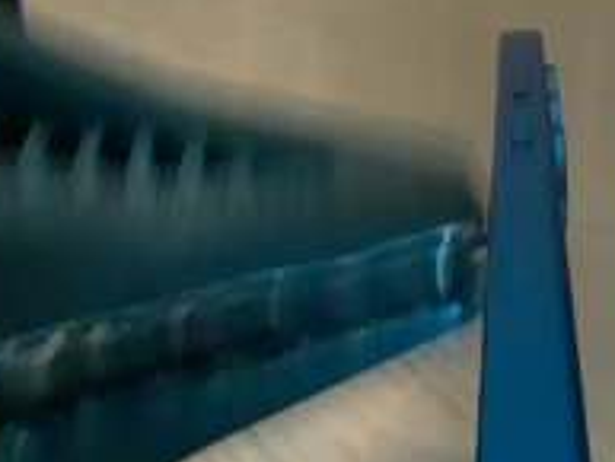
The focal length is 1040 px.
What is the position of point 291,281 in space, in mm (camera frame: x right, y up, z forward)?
(-1, -5, 108)

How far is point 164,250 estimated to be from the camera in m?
0.109

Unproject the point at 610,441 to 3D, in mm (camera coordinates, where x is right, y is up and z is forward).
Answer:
(88, -61, 290)

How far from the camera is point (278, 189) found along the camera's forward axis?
0.371 ft

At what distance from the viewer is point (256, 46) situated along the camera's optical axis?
1.474 feet

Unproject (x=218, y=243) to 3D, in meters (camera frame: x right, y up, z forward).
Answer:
(-0.008, -0.001, 0.108)

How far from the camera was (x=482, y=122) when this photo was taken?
1.083ft

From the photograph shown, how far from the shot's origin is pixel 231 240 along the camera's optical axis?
0.354ft

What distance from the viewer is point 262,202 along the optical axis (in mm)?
110

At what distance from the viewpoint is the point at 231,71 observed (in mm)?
469

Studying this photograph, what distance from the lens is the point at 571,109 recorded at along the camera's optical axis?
29.9 cm

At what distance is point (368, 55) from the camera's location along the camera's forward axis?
38.3 cm
